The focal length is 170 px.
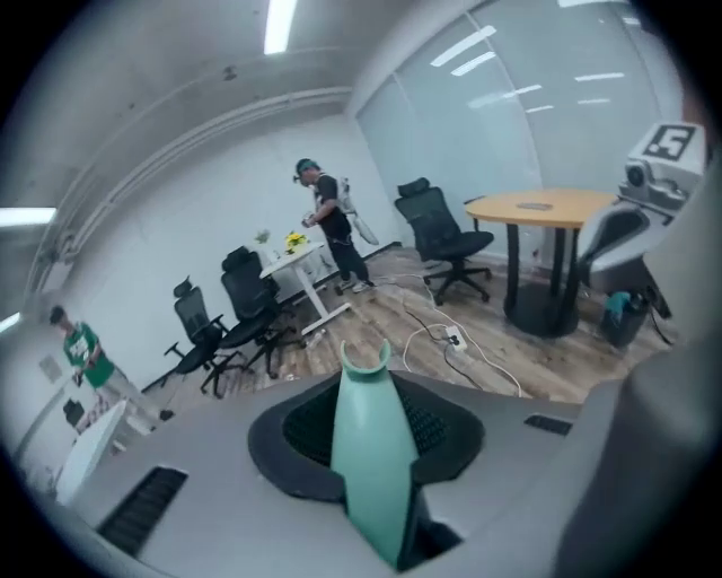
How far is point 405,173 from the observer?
207.7 centimetres

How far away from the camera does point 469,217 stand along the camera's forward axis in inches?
64.47

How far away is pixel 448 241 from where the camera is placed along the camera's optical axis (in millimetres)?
1381

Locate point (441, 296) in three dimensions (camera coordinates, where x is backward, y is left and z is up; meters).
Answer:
(-1.451, -0.720, -0.075)

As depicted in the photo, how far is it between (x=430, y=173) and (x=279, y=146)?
2.192 m

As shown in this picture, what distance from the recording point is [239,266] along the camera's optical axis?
5.186 ft

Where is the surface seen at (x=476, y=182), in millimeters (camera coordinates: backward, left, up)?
(-1349, -1148, 1061)

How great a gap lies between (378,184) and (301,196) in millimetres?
1307

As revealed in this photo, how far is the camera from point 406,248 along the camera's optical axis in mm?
2864

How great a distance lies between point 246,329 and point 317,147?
2.704 metres

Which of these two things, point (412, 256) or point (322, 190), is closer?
point (322, 190)

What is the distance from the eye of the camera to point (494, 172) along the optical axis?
44.57 inches

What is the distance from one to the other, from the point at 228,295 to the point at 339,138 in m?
2.794

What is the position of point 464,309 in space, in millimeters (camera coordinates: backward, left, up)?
(-1206, -798, -171)

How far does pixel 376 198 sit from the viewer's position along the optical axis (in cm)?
271.0

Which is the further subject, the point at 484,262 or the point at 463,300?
the point at 484,262

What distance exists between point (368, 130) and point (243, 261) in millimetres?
2650

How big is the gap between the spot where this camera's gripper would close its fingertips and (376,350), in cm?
116.9

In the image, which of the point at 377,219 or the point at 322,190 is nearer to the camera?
the point at 322,190

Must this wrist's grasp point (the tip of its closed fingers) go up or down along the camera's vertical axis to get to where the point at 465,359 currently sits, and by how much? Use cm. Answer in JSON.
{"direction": "down", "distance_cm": 36.9}

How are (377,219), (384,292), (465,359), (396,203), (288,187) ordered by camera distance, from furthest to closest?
(377,219) → (288,187) → (384,292) → (396,203) → (465,359)

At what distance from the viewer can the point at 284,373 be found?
1.283 metres

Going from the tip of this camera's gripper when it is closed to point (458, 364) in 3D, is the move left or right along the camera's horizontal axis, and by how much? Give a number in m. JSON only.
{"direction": "right", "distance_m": 0.556}

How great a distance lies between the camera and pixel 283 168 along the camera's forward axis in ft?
6.814

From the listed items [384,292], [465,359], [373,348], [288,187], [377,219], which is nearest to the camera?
[465,359]

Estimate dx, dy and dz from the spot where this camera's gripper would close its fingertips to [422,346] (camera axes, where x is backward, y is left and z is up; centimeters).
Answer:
(-97.3, -40.2, -34.0)

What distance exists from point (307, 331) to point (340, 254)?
897 millimetres
